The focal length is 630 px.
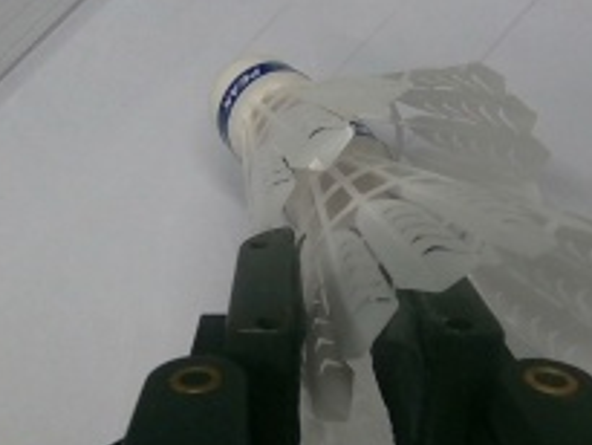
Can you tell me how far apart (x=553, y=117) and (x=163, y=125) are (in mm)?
106

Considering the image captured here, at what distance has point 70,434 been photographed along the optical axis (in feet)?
0.489

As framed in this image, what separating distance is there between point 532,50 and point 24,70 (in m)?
0.160

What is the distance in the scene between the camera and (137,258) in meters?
0.167

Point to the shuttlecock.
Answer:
[371,169]

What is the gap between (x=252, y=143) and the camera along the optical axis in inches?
5.12

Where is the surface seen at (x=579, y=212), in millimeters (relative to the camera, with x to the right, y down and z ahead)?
(64, -2, 143)

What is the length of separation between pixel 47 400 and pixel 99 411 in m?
0.016

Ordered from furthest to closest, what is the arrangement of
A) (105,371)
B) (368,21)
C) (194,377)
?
(368,21) → (105,371) → (194,377)

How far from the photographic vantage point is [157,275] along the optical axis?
0.163 meters

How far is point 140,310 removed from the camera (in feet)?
0.524

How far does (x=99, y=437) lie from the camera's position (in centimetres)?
14.7

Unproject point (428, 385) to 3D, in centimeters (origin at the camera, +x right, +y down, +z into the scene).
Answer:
(1.6, 2.0, 7.5)

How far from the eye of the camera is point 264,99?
0.133 m

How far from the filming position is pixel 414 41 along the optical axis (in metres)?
0.177

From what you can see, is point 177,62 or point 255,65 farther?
point 177,62

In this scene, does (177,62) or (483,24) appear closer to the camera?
(483,24)
